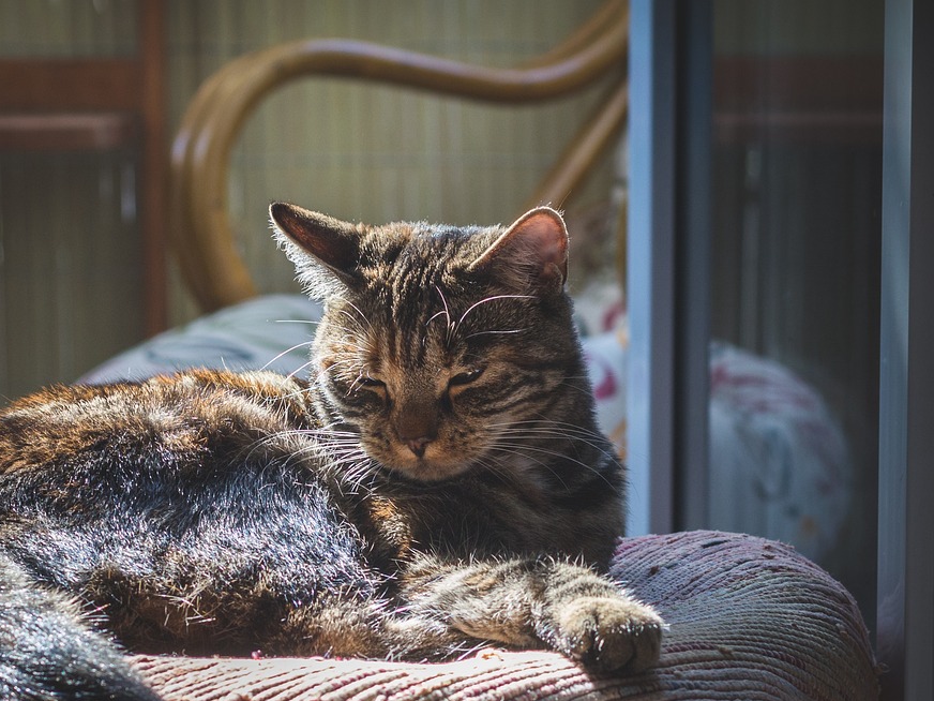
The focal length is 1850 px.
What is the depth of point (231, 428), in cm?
71.0
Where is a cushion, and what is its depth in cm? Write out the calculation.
Position in the image: (746, 406)
Edge pixels: (103, 362), (849, 461)
Apparent span = sqrt((849 - 103)**2 + (461 - 362)**2) = 753 px
Physical span ~ 38.0 cm
Distance from the camera = focal length * physical span / apparent span = 1850 * 38.0 / 753 = 93.4 cm
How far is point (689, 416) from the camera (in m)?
0.930
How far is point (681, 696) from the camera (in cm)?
58.1
